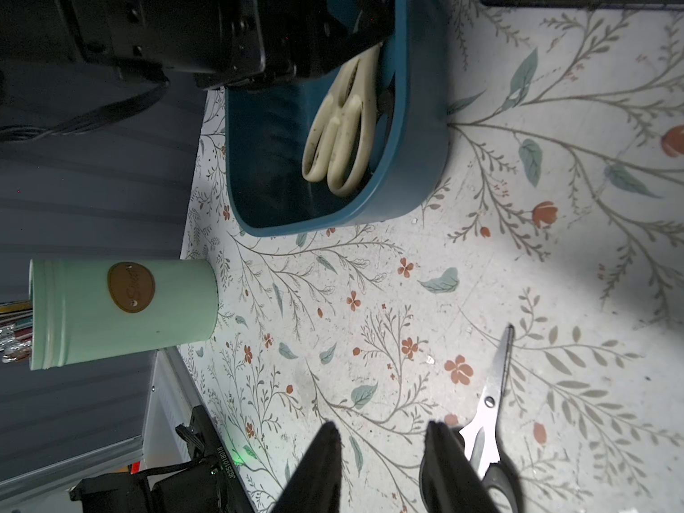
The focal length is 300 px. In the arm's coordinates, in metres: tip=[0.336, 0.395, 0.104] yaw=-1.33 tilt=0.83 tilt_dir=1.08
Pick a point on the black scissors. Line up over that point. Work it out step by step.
Black scissors: pixel (491, 464)
Going straight down, the gripper lands at: (493, 373)
Error right in the picture ≈ -0.002 m
Error up in the picture ≈ -0.046 m
Picture right, in the arm's axes = (cos(yaw), sin(yaw)) = (cos(-1.33), sin(-1.33)) = (0.238, -0.971)
Picture up, in the arm's axes = (-sin(yaw), cos(yaw)) = (0.971, 0.238)
Move = error right × picture right + error up × picture up = -0.002 × (0.238, -0.971) + (-0.046) × (0.971, 0.238) = (-0.045, -0.009) m
Target = tip + move = (0.336, 0.395) + (-0.045, -0.009) = (0.291, 0.386) m
Distance to move = √((-0.045)² + (-0.009)²) = 0.046 m
Lined up to begin with (within 0.02 m)? 0.046 ≥ 0.02, so no
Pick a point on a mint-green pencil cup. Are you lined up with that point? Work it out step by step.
Mint-green pencil cup: pixel (109, 308)
Going straight down, the gripper lands at: (493, 373)
Error right in the picture ≈ -0.349 m
Error up in the picture ≈ 0.018 m
Picture right, in the arm's axes = (cos(yaw), sin(yaw)) = (cos(-1.33), sin(-1.33)) = (0.238, -0.971)
Picture up, in the arm's axes = (-sin(yaw), cos(yaw)) = (0.971, 0.238)
Move = error right × picture right + error up × picture up = -0.349 × (0.238, -0.971) + 0.018 × (0.971, 0.238) = (-0.066, 0.343) m
Target = tip + move = (0.336, 0.395) + (-0.066, 0.343) = (0.270, 0.738) m
Distance to move = √((-0.066)² + 0.343²) = 0.349 m
Lined up (within 0.02 m)? 0.349 ≥ 0.02, so no
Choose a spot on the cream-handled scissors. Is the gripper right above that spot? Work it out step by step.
Cream-handled scissors: pixel (347, 111)
Going straight down, the gripper lands at: (493, 373)
Error right in the picture ≈ -0.091 m
Error up in the picture ≈ 0.156 m
Picture right, in the arm's axes = (cos(yaw), sin(yaw)) = (cos(-1.33), sin(-1.33)) = (0.238, -0.971)
Picture up, in the arm's axes = (-sin(yaw), cos(yaw)) = (0.971, 0.238)
Move = error right × picture right + error up × picture up = -0.091 × (0.238, -0.971) + 0.156 × (0.971, 0.238) = (0.130, 0.125) m
Target = tip + move = (0.336, 0.395) + (0.130, 0.125) = (0.466, 0.520) m
Distance to move = √(0.130² + 0.125²) = 0.180 m
Lined up (within 0.02 m)? 0.180 ≥ 0.02, so no
